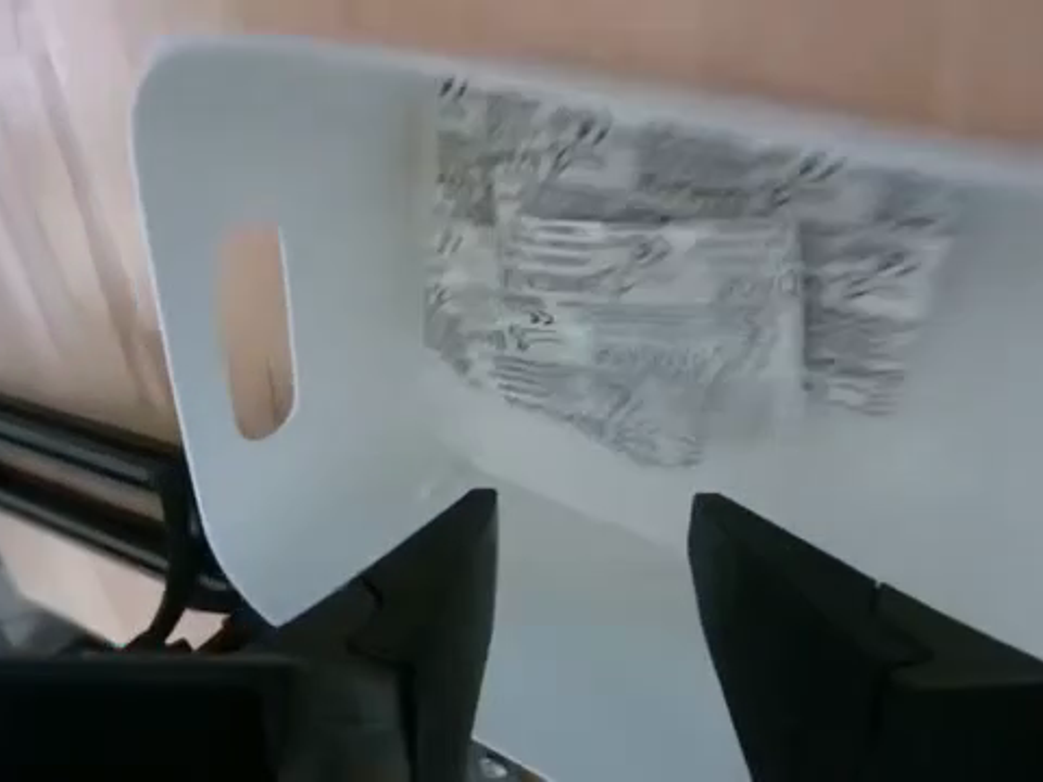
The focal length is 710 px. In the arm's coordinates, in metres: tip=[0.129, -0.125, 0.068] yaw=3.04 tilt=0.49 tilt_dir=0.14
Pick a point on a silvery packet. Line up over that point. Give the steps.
Silvery packet: pixel (642, 285)
Spot straight below the gripper: (717, 348)
Offset right in the picture ≈ -0.019 m
Offset up in the picture ≈ 0.013 m
Picture right, in the arm's axes = (cos(yaw), sin(yaw)) = (cos(3.04), sin(3.04)) = (-0.995, 0.101)
Picture up, in the arm's axes = (-sin(yaw), cos(yaw)) = (-0.101, -0.995)
Move = offset right · picture right + offset up · picture up = -0.019 · (-0.995, 0.101) + 0.013 · (-0.101, -0.995) = (0.018, -0.015) m
Goal = tip + move = (0.129, -0.125) + (0.018, -0.015) = (0.147, -0.140) m
Distance to move = √(0.018² + (-0.015)²) = 0.023 m
Lined up before the move (within 0.02 m)? 0.023 ≥ 0.02, so no
